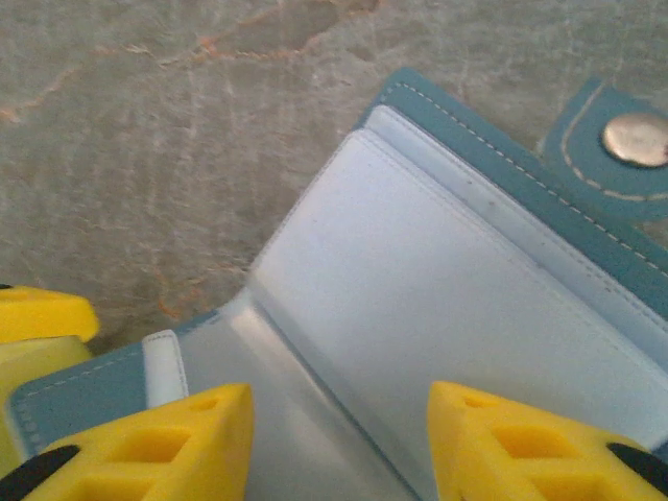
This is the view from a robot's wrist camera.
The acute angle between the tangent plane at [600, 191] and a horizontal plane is 10°.
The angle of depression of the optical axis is 60°.
